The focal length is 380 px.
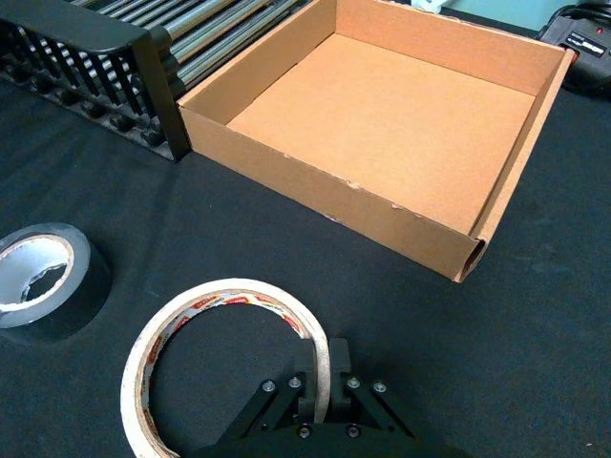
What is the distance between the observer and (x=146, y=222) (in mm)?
231

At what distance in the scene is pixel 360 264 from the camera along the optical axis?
0.211 meters

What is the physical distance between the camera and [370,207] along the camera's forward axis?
0.651 ft

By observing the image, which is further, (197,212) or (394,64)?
(394,64)

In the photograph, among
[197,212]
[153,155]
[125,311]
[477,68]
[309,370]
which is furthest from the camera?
[477,68]

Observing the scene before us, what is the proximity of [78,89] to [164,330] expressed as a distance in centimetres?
21.1

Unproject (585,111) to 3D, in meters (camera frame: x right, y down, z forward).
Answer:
(0.213, -0.095, 0.285)

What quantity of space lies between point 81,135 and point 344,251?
218 millimetres

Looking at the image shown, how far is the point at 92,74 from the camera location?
30.1 cm

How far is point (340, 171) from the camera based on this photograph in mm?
252

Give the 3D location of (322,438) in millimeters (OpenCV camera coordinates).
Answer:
(4, 62, 113)

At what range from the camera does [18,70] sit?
1.029ft

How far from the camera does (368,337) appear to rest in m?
0.187

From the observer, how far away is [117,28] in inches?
7.73

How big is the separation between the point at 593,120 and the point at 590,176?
2.44 inches

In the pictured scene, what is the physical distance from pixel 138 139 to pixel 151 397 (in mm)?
180

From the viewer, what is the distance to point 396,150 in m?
0.263

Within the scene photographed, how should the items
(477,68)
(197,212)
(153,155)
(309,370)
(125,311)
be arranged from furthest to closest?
1. (477,68)
2. (153,155)
3. (197,212)
4. (125,311)
5. (309,370)

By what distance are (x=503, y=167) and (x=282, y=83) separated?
0.599 ft

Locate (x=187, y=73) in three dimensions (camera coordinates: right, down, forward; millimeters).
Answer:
(-77, -103, 240)

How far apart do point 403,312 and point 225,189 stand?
0.442 feet

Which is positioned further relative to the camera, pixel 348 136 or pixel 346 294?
pixel 348 136

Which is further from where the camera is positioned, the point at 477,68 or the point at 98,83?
the point at 477,68
